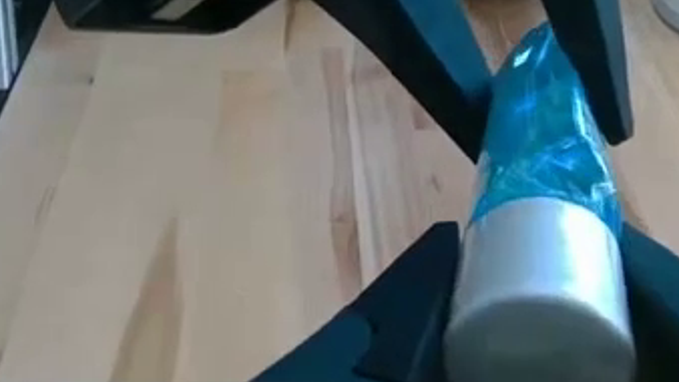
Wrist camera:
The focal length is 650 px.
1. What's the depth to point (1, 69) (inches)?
That's 19.5 in.
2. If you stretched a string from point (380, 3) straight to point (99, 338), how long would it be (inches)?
Around 11.2 in.
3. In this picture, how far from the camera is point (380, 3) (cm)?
The depth is 13.2 cm.
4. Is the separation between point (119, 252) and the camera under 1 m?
yes
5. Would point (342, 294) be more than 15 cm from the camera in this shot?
yes
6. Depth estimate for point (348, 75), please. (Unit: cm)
Depth: 48.3 cm.
